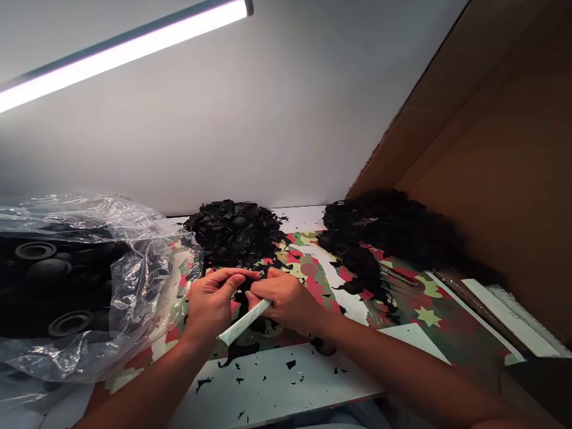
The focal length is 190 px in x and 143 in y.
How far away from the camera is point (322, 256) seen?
0.458 m

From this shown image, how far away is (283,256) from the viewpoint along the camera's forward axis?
443 mm

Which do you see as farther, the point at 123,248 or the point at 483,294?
the point at 483,294

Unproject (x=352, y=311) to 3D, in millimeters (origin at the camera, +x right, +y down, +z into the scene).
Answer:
(118, 234, 364)

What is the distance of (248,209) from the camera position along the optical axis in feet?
1.650

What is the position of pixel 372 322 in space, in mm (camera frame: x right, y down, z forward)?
(148, 250, 353)

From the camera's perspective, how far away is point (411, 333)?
35.1cm

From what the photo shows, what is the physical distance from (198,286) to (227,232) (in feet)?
0.668

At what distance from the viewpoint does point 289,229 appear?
521mm

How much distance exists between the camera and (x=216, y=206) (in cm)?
47.4

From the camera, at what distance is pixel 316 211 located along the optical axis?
1.957ft

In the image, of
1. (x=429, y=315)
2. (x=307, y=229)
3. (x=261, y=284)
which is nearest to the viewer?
(x=261, y=284)

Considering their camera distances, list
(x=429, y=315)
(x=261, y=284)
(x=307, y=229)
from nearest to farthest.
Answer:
(x=261, y=284) → (x=429, y=315) → (x=307, y=229)

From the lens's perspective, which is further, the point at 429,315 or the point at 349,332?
the point at 429,315

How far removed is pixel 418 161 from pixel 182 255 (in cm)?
66.6

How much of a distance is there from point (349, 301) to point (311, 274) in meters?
0.091

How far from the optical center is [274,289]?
0.246 m

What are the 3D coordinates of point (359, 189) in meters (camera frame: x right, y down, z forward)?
(0.217, -0.100, 0.593)

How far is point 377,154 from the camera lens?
502 mm

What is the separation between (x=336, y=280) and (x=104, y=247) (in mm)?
434

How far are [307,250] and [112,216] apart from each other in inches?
16.09

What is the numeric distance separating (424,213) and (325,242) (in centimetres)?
26.7

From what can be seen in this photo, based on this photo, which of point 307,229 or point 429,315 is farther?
point 307,229
